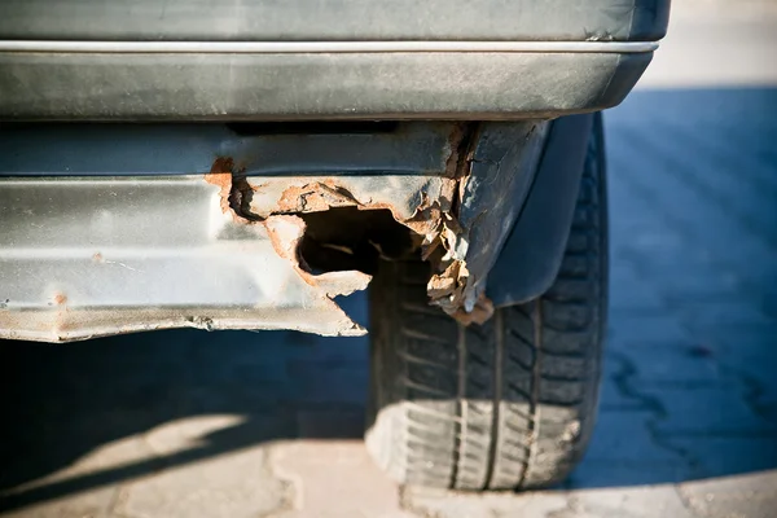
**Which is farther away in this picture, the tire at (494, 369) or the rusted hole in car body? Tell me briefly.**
The tire is more distant.

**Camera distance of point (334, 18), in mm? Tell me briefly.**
731 millimeters.

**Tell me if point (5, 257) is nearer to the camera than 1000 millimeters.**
yes

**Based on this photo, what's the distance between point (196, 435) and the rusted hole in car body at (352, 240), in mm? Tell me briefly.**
Estimated: 373 millimeters.

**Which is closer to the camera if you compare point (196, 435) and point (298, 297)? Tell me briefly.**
Point (298, 297) is nearer.

